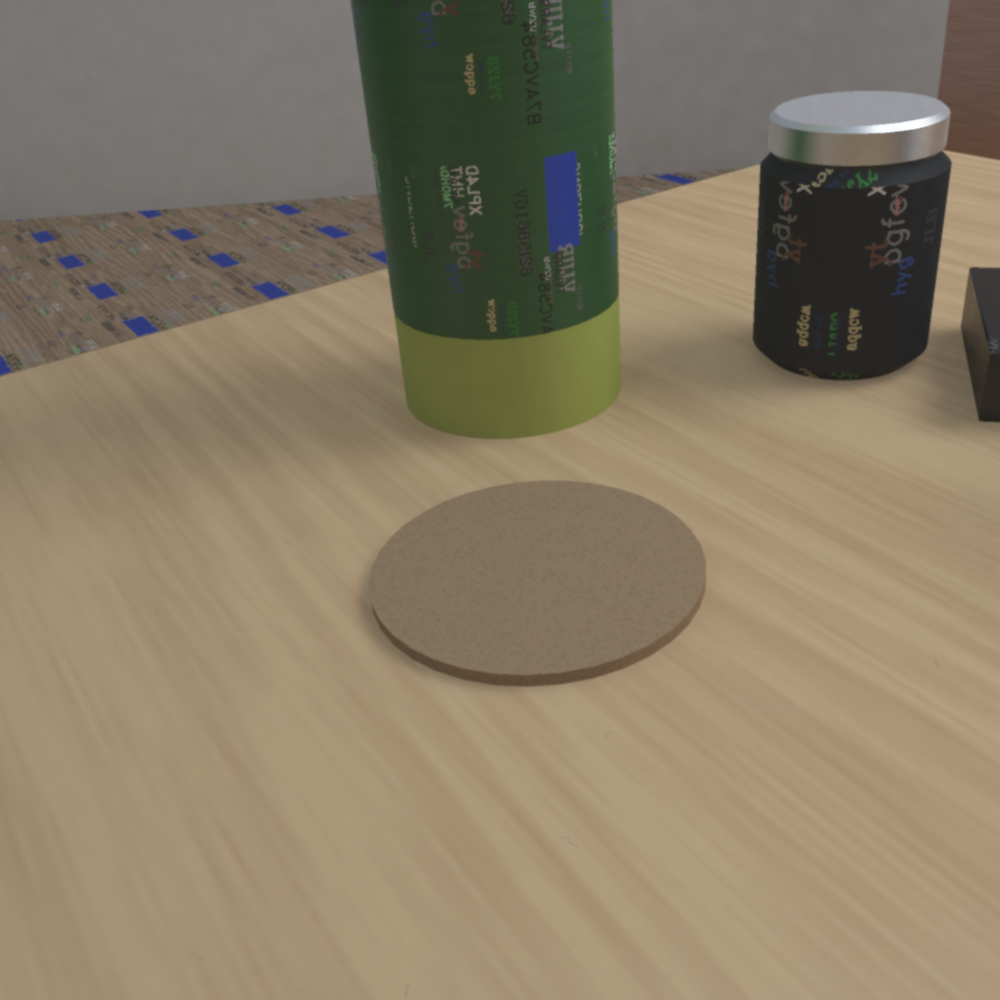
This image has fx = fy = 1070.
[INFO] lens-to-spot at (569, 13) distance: 33.6 cm.
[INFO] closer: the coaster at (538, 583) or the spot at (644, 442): The coaster at (538, 583).
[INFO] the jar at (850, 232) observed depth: 38.6 cm.
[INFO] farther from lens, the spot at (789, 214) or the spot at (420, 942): The spot at (789, 214).
